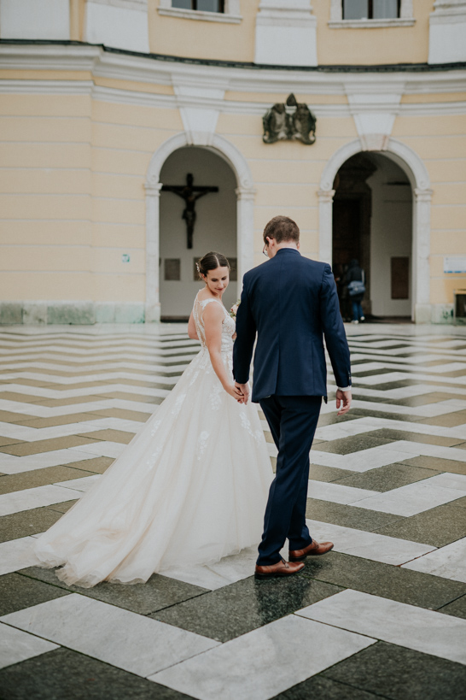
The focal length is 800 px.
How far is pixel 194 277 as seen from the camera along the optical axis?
2284 cm

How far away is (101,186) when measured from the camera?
57.0 feet

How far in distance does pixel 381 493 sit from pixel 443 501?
0.38 m

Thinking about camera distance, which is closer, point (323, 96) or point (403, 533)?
point (403, 533)

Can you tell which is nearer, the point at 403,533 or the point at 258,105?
the point at 403,533

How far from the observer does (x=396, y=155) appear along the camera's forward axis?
61.8ft

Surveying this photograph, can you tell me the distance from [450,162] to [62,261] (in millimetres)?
9223

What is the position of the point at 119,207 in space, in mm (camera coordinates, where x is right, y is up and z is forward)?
(-2484, 3131, 17594)

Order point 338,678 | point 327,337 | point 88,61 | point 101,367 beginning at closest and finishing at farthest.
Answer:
point 338,678 < point 327,337 < point 101,367 < point 88,61

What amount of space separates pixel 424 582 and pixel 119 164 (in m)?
15.3

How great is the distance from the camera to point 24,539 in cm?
404

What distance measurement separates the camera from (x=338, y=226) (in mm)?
23500

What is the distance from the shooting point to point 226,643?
2926 millimetres

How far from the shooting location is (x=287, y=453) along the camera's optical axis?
360cm

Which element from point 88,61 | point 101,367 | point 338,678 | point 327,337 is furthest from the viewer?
point 88,61

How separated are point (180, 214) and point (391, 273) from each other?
6330 millimetres

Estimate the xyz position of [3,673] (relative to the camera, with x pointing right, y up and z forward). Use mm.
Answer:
(-768, -1084, 2686)

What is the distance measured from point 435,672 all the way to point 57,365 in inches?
355

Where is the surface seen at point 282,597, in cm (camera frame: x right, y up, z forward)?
(21, -104, 337)

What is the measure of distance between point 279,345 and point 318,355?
7.2 inches

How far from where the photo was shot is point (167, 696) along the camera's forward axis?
101 inches

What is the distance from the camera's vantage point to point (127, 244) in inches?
695
